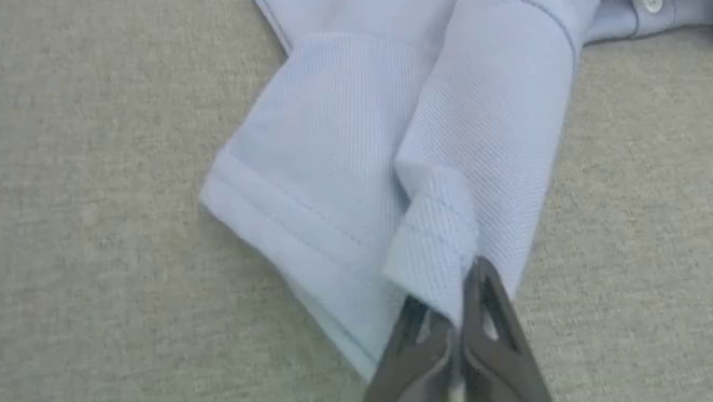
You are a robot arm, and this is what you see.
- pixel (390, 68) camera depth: 0.158 m.
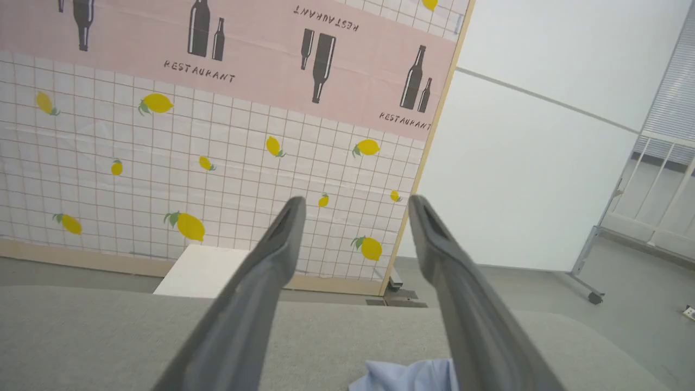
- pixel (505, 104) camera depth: 1.037 m.
